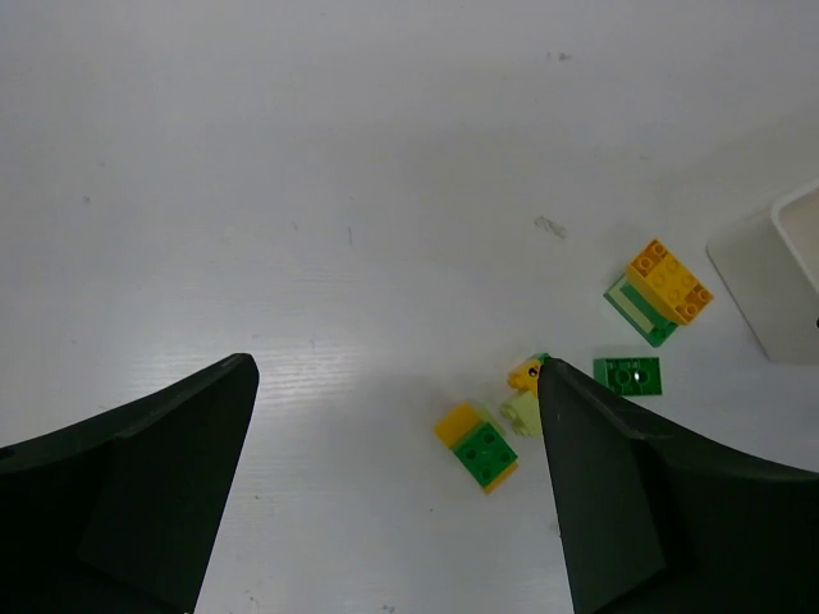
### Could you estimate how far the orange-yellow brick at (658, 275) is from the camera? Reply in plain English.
About 14.7 inches.

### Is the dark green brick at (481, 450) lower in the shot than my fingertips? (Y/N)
Y.

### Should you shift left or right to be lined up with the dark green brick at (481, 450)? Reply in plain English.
I'm going with right.

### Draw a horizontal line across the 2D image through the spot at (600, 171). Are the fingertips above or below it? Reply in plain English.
The fingertips appear below the spot at (600, 171) in the 2D image.

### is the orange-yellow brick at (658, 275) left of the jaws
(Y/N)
N

